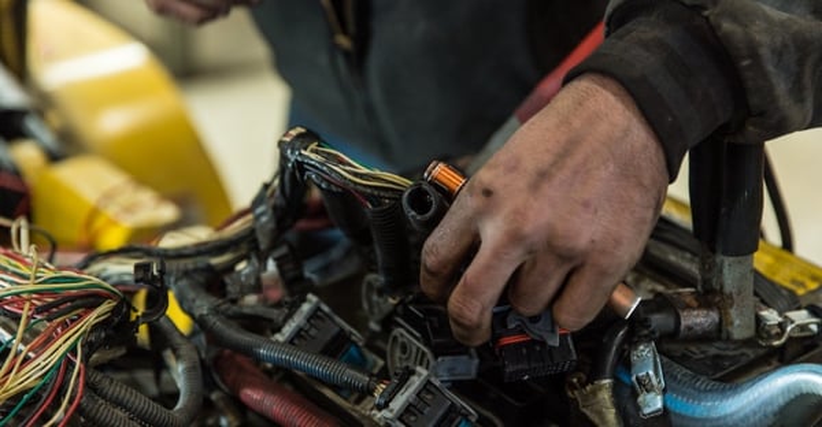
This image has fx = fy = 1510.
- farther target (the yellow machine part located at (93, 203), the black connector located at (324, 334)): the yellow machine part
- width of the bundle of wires located at (350, 175): 15 millimetres
- width of the protective wire sleeve located at (260, 344) in scene: 13 millimetres
